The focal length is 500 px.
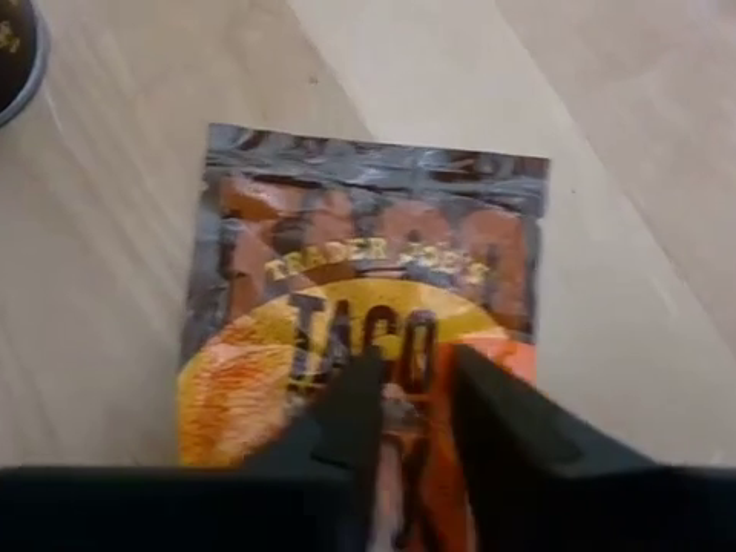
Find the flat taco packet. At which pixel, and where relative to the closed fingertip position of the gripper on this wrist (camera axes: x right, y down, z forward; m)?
(365, 292), offset (-0.011, -0.015, 0.003)

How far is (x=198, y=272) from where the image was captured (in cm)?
11.0

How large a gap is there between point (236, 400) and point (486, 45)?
104 millimetres

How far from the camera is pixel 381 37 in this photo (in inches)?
4.83

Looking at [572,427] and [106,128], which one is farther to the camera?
[106,128]

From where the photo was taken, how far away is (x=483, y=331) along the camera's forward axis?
0.112m

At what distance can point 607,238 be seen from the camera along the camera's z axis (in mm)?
118

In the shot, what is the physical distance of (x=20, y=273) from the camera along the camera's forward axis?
0.353 feet

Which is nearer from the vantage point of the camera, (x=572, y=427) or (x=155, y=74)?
(x=572, y=427)

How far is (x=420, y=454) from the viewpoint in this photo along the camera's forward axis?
0.348ft

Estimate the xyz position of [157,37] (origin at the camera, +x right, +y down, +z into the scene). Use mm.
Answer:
(-51, -57, 119)

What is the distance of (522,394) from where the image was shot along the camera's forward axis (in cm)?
7.8

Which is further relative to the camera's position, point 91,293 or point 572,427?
point 91,293

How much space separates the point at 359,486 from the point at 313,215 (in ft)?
0.218

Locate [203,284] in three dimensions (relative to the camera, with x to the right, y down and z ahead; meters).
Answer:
(-0.037, 0.002, 0.110)

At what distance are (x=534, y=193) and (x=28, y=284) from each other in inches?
4.59

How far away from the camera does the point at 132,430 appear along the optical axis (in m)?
0.104

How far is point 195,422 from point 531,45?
121 millimetres
